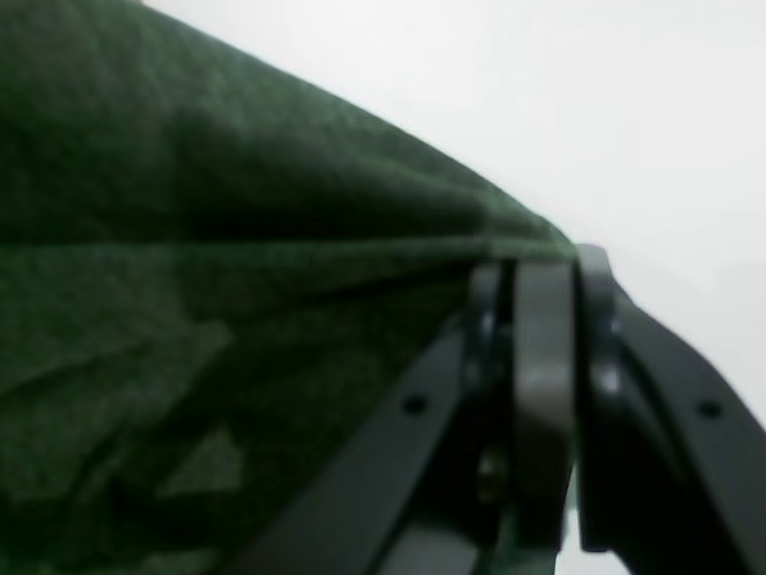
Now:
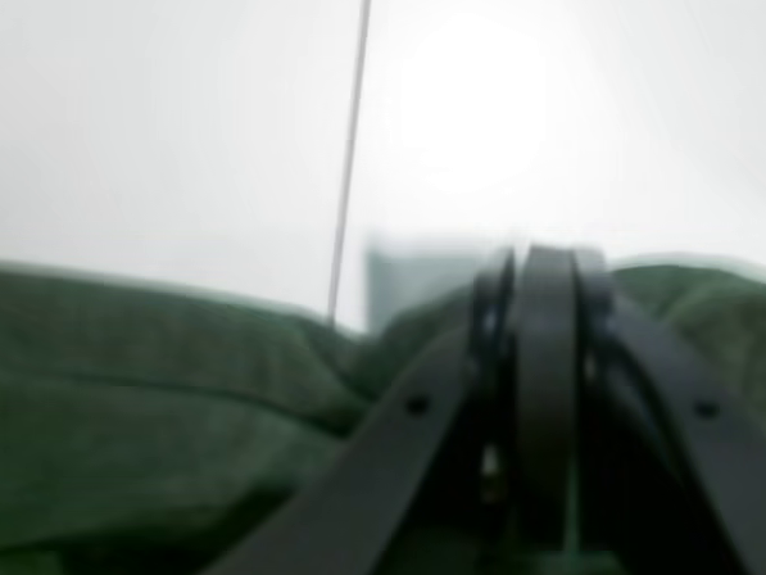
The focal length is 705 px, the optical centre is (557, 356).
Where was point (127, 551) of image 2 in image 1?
out of view
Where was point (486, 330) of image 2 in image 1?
on the gripper
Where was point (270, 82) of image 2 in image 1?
out of view
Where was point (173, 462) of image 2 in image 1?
out of view
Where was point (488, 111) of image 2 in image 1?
out of view
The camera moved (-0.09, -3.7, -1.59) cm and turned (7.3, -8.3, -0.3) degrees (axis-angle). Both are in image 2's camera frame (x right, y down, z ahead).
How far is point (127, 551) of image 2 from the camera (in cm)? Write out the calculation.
Same point in image 1: out of view, so can't triangulate
Depth by eye ≈ 14.2 cm
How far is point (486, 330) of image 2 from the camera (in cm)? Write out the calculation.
Same point in image 1: it moves with the camera, so can't triangulate
Depth by eye ≈ 9.8 cm
